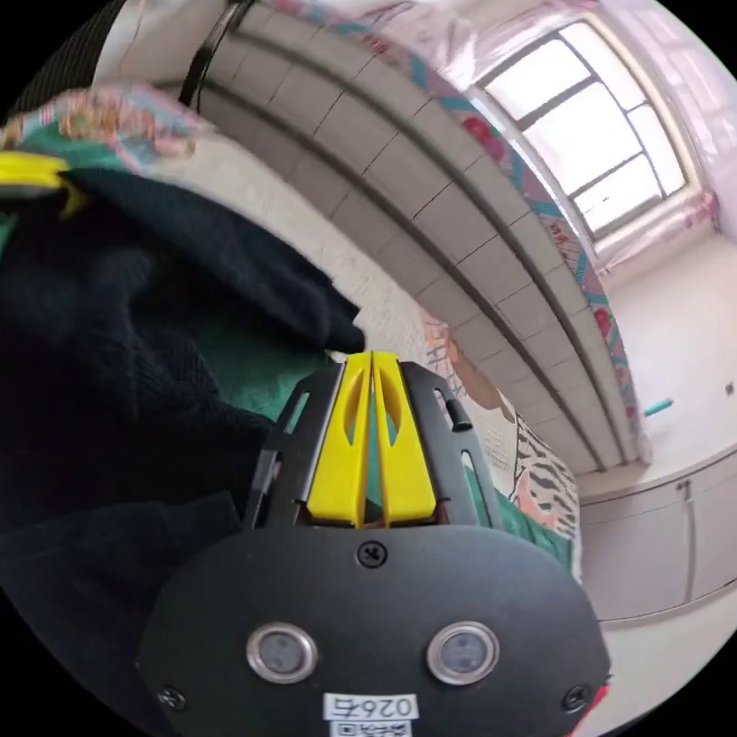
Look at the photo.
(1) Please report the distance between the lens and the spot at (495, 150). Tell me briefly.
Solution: It's about 21.4 in away.
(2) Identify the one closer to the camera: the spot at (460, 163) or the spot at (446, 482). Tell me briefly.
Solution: the spot at (446, 482)
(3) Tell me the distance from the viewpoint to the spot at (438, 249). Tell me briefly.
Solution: Roughly 33.8 in from the viewpoint.
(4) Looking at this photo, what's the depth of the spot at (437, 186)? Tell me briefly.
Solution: Around 27.5 in.
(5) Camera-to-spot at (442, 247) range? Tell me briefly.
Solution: The depth is 33.7 in.
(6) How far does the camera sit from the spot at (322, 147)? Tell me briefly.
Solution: The camera is 26.2 in from the spot at (322, 147).
